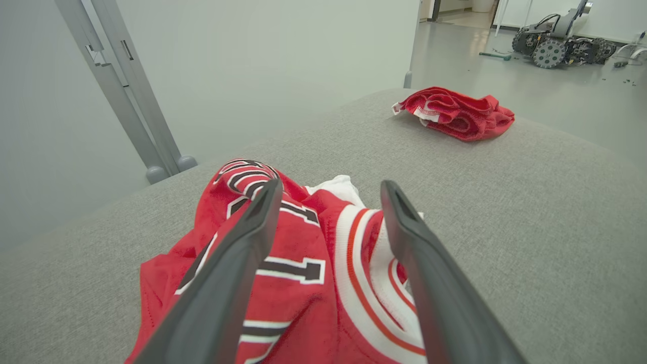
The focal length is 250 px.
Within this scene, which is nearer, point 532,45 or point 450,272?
point 450,272

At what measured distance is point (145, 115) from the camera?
1.654 ft

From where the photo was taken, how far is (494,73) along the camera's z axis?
186.7 centimetres

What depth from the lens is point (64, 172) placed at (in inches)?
17.91

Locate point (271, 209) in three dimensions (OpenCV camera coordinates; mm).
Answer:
(-19, 12, 87)

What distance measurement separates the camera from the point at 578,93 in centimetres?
153.5

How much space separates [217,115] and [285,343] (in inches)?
23.48

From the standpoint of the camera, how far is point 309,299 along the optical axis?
0.104m

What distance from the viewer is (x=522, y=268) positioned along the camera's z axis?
0.203m

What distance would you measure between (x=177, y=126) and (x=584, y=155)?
74.2 cm

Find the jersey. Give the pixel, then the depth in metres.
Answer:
(304, 242), 0.119 metres

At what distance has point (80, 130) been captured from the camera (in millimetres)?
446

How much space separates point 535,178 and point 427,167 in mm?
129

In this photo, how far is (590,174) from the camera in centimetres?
30.2

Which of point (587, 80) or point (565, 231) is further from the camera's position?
point (587, 80)

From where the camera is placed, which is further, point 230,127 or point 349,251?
point 230,127

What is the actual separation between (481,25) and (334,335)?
14.513 feet

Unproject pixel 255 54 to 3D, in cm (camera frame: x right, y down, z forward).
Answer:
(-16.8, -29.2, 59.8)
